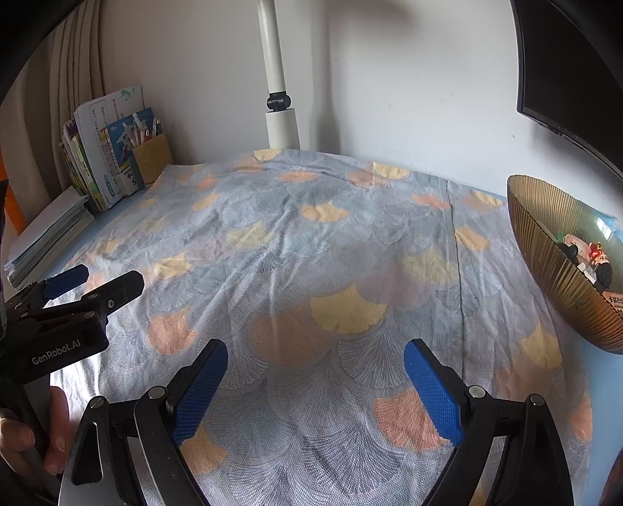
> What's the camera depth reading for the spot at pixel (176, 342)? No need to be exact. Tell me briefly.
16 cm.
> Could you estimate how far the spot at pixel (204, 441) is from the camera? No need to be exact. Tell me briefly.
Roughly 11 cm from the viewpoint.
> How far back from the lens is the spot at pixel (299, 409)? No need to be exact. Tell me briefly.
Roughly 12 cm from the viewpoint.
